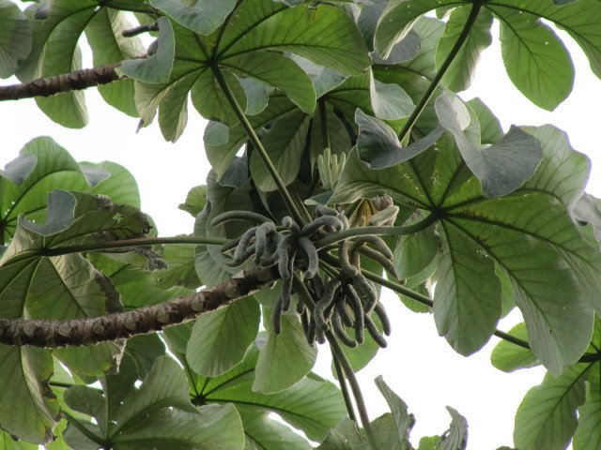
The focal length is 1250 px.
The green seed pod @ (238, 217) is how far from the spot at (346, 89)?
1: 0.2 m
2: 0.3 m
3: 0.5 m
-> 3: 0.5 m
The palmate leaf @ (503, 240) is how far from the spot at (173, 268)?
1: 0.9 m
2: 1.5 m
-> 1: 0.9 m
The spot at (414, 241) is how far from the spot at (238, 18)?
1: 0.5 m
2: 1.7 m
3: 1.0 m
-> 1: 0.5 m
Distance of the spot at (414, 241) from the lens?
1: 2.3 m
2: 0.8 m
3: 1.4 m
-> 1: 2.3 m
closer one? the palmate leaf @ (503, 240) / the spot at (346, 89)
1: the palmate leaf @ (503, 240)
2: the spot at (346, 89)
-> 1: the palmate leaf @ (503, 240)
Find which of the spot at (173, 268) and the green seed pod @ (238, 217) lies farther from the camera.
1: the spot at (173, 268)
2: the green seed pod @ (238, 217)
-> 1: the spot at (173, 268)
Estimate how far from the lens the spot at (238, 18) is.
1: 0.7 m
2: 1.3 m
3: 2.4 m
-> 3: 2.4 m
